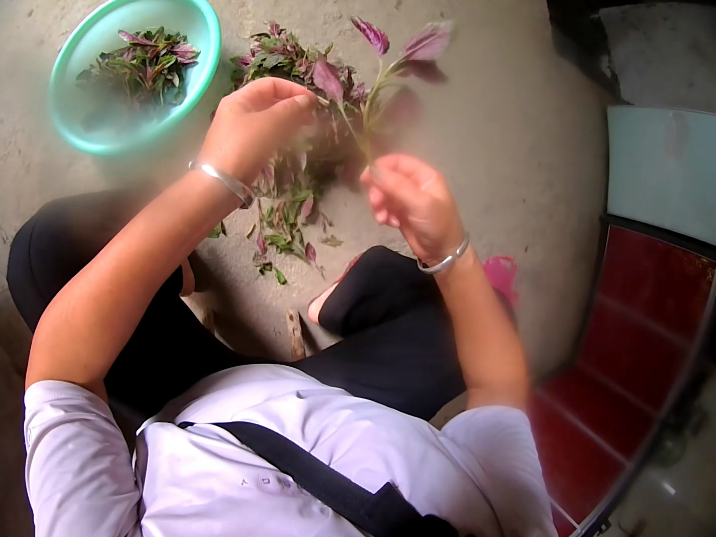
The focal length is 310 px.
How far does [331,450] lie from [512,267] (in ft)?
3.106

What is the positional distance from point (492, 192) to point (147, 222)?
36.05 inches

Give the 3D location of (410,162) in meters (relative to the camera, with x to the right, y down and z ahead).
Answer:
(0.050, -0.099, 0.273)

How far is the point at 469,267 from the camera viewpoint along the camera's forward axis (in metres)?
0.284

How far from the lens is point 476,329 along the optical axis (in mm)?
307

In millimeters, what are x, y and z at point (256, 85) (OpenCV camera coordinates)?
(-78, -147, 203)

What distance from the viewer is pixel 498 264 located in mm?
890

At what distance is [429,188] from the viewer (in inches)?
10.41

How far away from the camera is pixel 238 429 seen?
0.621 ft

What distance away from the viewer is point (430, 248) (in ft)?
0.927

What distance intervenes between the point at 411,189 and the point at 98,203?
68.2 centimetres

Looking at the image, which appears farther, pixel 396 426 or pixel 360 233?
pixel 360 233

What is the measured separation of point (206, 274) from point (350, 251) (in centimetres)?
33.6

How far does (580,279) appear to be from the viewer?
46.82 inches

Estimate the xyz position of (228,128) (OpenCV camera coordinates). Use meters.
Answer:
(-0.088, -0.098, 0.183)

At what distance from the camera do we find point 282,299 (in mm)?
690

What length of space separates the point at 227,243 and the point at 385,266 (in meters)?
0.331

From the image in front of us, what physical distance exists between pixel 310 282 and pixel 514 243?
710 mm

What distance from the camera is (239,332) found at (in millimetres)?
675
